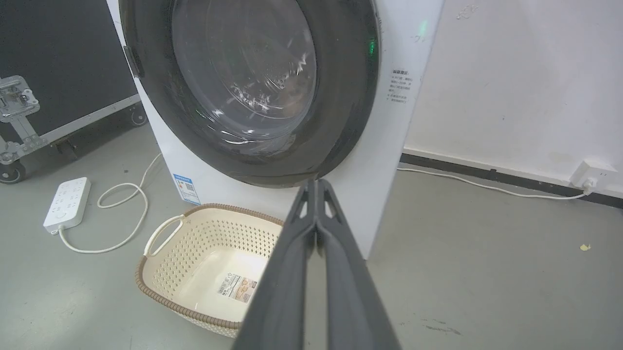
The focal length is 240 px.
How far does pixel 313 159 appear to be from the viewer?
419mm

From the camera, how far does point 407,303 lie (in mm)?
563

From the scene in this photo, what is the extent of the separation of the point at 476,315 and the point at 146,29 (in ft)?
3.015

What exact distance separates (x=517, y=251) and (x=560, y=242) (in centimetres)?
16.8

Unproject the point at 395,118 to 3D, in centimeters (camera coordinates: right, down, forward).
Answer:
(13.6, -8.8, 37.7)

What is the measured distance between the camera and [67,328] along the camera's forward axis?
1.628ft

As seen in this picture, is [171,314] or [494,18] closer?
[171,314]

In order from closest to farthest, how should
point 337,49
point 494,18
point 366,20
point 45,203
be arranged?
1. point 366,20
2. point 337,49
3. point 494,18
4. point 45,203

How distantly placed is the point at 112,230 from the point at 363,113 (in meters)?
0.821

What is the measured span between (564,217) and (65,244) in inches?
62.63

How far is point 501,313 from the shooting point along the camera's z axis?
0.537 meters

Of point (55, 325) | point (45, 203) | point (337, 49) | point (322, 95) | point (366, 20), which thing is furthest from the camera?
point (45, 203)

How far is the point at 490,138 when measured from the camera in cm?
83.4

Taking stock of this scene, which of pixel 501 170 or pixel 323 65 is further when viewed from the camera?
pixel 501 170

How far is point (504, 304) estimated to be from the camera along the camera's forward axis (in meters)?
0.554

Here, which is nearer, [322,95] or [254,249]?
[322,95]

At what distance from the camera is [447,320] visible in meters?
0.531

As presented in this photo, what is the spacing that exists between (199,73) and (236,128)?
0.135 meters

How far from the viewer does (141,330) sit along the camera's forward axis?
1.645 ft

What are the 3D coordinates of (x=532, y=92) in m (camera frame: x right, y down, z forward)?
(0.695, -0.256, 0.713)

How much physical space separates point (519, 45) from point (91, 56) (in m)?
1.526

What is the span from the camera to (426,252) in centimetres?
67.2

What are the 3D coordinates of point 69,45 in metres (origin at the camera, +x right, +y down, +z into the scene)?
(-0.905, -0.483, 0.842)
